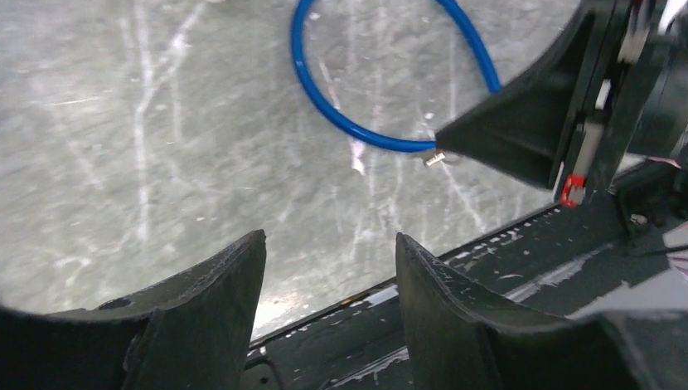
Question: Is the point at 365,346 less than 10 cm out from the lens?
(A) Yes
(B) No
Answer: (B) No

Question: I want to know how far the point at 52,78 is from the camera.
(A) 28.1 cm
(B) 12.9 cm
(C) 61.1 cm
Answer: (A) 28.1 cm

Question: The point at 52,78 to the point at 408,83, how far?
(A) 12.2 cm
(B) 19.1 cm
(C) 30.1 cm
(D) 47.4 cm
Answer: (C) 30.1 cm

